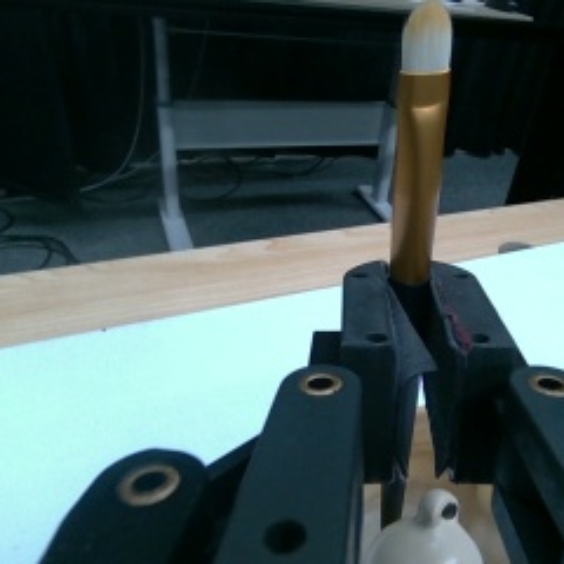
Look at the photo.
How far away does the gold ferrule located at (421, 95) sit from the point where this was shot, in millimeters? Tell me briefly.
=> Along the camera's viewing axis, the gold ferrule located at (421, 95) is 88mm out.
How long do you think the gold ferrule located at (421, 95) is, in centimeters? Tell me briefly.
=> The estimated length of the gold ferrule located at (421, 95) is 4.2cm.
